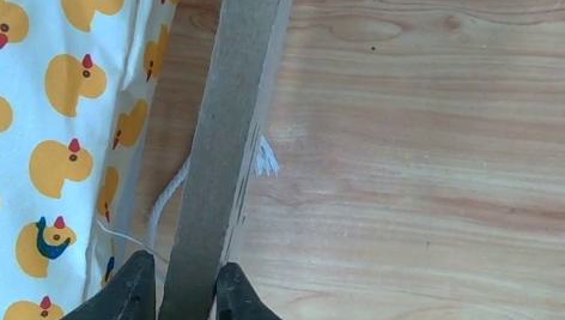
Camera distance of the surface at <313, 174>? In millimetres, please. 342 millimetres.
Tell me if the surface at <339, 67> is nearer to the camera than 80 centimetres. Yes.
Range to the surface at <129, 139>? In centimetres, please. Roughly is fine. 30 centimetres.
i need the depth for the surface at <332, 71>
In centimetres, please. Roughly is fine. 34 centimetres.
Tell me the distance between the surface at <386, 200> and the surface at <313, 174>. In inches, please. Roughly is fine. 2 inches.
